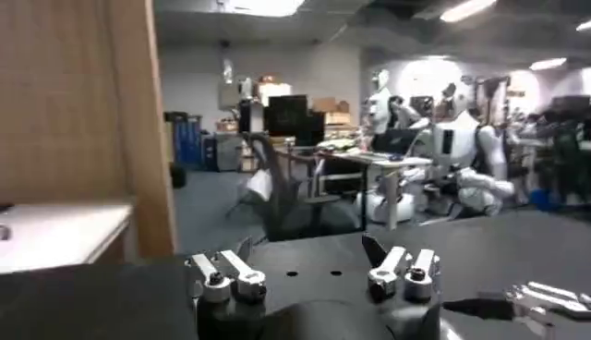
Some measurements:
Question: Distance from camera: which is greater, the spot at pixel column 354, row 78 or the spot at pixel column 125, row 39?
Answer: the spot at pixel column 354, row 78

Question: Estimate how far from the lens the spot at pixel column 277, row 122 is. Give it in feet. Roughly is fine.
Answer: roughly 8 ft

Question: Give me the direct distance from the spot at pixel column 125, row 39 to the spot at pixel column 354, row 78. Give it in feet. Roughly is fine.
Answer: roughly 21 ft

Question: Can you see whether the spot at pixel column 385, row 43 or the spot at pixel column 160, row 321 is farther from the camera?
Answer: the spot at pixel column 385, row 43

Question: Estimate the distance from the camera to the spot at pixel column 297, row 82. Give it in feet. Roughly is fine.
Answer: roughly 23 ft

Question: Please tell me the depth of the spot at pixel column 358, row 31 as seen from the camera. Give it in feet. Roughly is fine.
Answer: roughly 22 ft

